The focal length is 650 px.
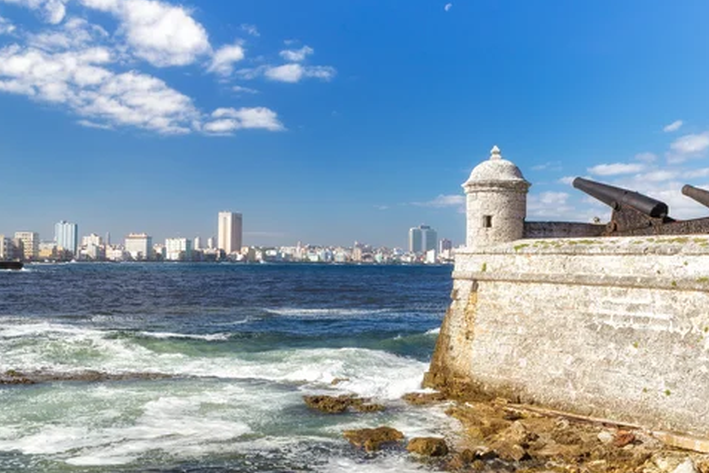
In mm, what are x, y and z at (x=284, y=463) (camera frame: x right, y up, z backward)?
(-1080, -3497, -9990)

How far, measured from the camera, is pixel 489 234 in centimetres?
1463

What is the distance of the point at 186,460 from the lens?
10.1 meters

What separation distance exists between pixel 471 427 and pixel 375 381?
5.24m

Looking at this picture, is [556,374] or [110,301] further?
[110,301]

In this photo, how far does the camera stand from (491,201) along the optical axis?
48.1 ft

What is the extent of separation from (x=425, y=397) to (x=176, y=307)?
101 feet

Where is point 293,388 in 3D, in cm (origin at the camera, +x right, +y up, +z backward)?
(-151, -377, -1604)

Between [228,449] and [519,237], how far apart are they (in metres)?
7.92

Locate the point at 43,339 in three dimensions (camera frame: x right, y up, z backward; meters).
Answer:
(-11.30, -3.76, -23.26)

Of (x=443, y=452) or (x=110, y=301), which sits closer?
(x=443, y=452)

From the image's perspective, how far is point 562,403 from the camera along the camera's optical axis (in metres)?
12.2

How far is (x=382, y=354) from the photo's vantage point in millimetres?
21647

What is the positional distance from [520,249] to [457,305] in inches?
84.8

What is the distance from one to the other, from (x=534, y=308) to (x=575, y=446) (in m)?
3.22

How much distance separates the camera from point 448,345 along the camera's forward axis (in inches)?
586

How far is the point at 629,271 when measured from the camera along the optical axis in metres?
11.4

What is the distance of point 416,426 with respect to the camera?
12189 mm

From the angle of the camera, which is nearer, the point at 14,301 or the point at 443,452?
the point at 443,452

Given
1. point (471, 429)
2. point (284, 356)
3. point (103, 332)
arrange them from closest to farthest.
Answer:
point (471, 429), point (284, 356), point (103, 332)

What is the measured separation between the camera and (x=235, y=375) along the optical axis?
17.6 meters

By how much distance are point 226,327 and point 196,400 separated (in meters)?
15.4

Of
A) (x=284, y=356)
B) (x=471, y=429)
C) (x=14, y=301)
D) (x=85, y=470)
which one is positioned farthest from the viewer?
(x=14, y=301)
